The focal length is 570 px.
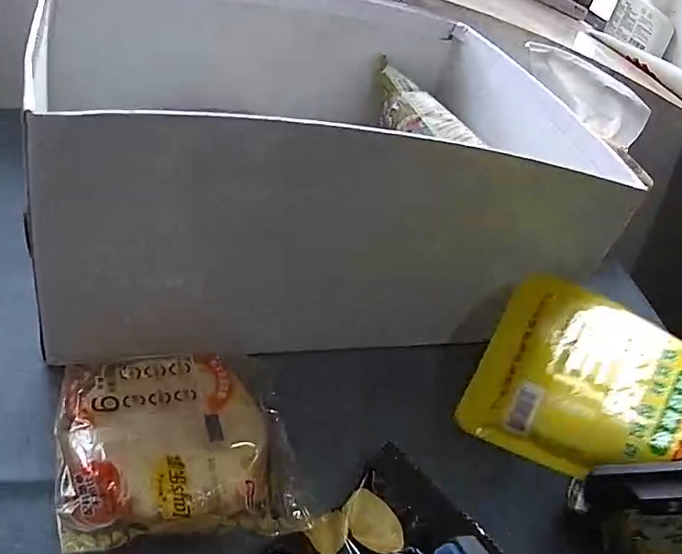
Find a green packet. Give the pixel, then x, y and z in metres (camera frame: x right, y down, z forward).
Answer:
[425, 111], at (0.060, -0.111, 0.367)

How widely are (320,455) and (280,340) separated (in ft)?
0.182

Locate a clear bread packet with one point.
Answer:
(164, 455)

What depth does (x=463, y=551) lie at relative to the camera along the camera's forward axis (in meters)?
0.098

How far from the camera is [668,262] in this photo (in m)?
0.818

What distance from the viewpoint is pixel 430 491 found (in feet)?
0.675

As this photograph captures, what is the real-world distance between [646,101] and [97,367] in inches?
24.87

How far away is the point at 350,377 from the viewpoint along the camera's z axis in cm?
26.4

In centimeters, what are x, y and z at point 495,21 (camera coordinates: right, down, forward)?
(14.5, -22.6, 45.0)

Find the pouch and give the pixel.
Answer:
[599, 382]

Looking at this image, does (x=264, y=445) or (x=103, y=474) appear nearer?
(x=103, y=474)

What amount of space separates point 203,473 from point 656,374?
194 mm

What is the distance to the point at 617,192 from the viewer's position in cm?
25.6

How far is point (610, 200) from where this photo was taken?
25.8 centimetres

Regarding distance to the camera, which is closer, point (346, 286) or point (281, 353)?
point (346, 286)

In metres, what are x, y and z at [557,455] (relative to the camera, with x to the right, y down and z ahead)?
(0.099, 0.072, 0.228)

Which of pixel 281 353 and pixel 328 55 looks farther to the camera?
pixel 328 55

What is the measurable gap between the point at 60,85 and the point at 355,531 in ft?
1.014

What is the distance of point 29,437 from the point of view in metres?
0.186

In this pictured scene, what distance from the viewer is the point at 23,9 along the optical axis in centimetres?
31.2
